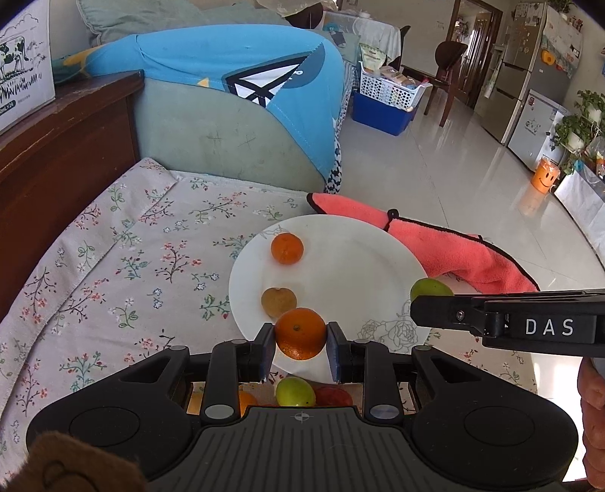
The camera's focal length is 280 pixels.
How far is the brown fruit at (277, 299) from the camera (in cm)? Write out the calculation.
Real span ~ 3.0 cm
Opposite edges: (263, 309), (292, 291)
Span in pixels = sqrt((292 - 263)**2 + (309 - 291)**2) = 34 px
Distance from the camera = focal length * real span / span in pixels = 280 * 3.0 / 34 = 24.7 cm
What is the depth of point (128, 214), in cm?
32.3
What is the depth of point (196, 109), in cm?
34.5
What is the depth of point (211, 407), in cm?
6.2
